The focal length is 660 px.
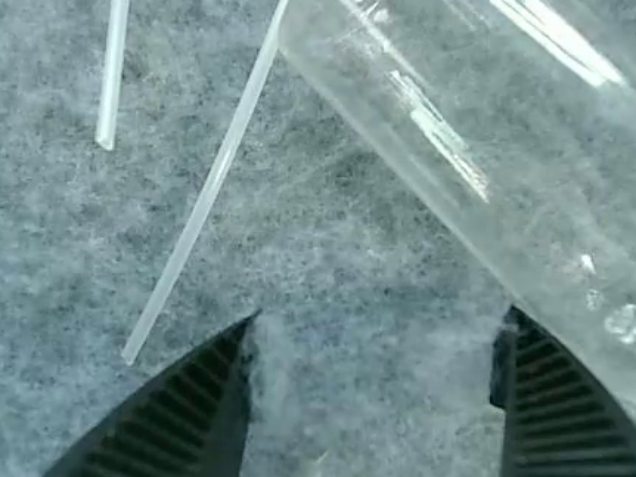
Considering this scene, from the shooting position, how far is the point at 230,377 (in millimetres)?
110

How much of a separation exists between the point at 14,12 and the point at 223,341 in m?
0.084

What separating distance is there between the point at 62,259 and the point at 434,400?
0.265ft

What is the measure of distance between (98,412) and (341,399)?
49 millimetres

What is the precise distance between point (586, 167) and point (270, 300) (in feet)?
0.223

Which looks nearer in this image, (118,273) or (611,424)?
(611,424)

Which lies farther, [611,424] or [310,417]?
[310,417]

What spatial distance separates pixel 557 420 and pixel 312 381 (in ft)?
0.162

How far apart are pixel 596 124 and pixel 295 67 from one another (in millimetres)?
61

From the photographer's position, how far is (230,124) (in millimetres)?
137

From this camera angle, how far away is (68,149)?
0.138 meters

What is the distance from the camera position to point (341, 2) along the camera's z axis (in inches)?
5.41

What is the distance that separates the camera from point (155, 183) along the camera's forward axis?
137 mm

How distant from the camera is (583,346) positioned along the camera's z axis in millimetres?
131

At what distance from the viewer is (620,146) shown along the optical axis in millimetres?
133

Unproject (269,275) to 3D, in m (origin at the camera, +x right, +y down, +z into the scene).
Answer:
(-0.010, 0.007, 0.135)

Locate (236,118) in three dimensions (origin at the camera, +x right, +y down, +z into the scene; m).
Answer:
(-0.017, -0.025, 0.137)

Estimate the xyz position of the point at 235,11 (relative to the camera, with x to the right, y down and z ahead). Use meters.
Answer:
(-0.017, -0.047, 0.138)

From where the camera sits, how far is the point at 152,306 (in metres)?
0.135

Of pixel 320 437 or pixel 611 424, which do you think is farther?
pixel 320 437

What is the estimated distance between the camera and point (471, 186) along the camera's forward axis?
0.440 ft
